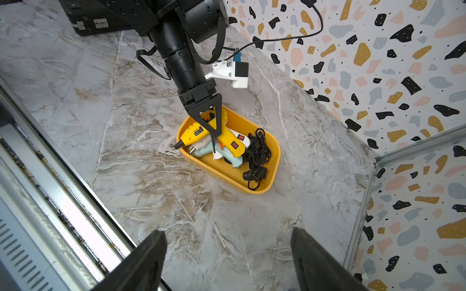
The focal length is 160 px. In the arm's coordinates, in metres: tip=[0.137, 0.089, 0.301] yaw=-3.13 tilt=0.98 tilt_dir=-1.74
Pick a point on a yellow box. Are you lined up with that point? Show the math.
Yellow box: at (235, 122)
Spot straight below the gripper: (196, 238)
Gap right in the image ≈ 0.077 m
Gap up in the image ≈ 0.260 m
Image right, in the arm's axes = (cos(yaw), sin(yaw)) = (cos(-3.13), sin(-3.13)) = (-1.000, -0.012)
Image up, in the arm's axes = (-sin(yaw), cos(yaw)) = (0.012, -1.000)
Move = gap right * image right + gap up * image up = 0.077 * (-1.000, -0.012) + 0.260 * (0.012, -1.000) = (-0.074, -0.261) m
Goal = tip + move = (0.137, 0.089) + (-0.074, -0.261) = (0.063, -0.172) m
Distance to move = sqrt((-0.074)^2 + (-0.261)^2) = 0.271 m
Lined up (within 0.02 m)? 0.271 >= 0.02, so no
